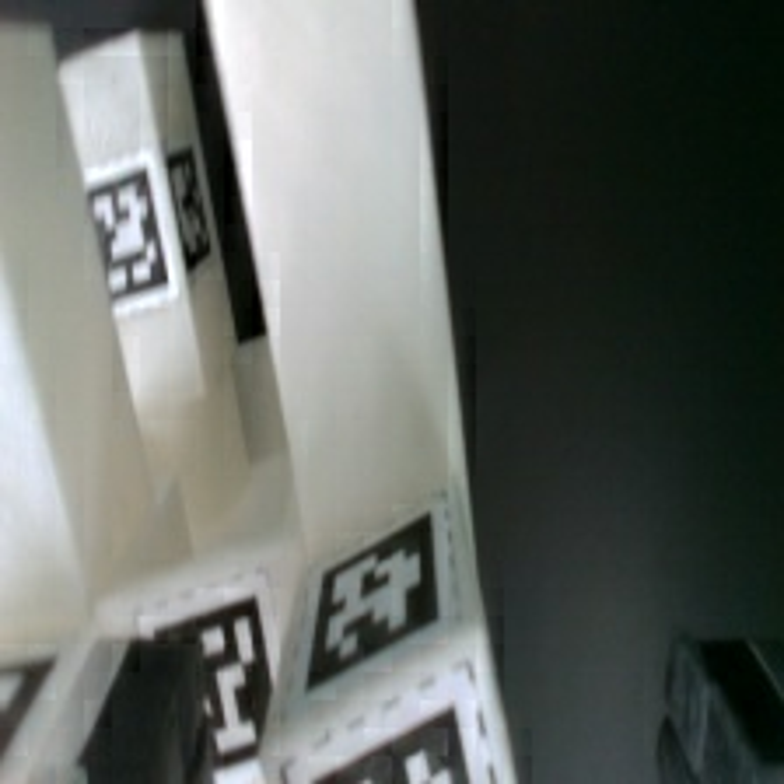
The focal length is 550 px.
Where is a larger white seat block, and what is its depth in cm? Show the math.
Pixel: (323, 103)
Endpoints: (261, 278), (440, 245)
Apparent size = sqrt((440 - 261)^2 + (278 - 245)^2) = 182 px
True size ≈ 3.3 cm
Depth = focal length * true size / apparent size = 550 * 3.3 / 182 = 10.0 cm
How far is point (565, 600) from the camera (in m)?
0.222
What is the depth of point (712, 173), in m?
0.194
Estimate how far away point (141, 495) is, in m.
0.138
